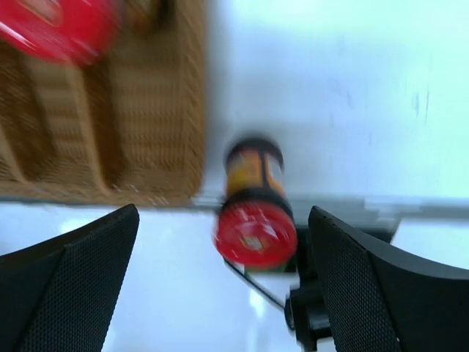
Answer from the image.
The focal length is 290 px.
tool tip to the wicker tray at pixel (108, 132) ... 202 mm
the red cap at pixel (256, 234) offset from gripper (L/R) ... Right 22 mm
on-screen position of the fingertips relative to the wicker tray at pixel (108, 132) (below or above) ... Below
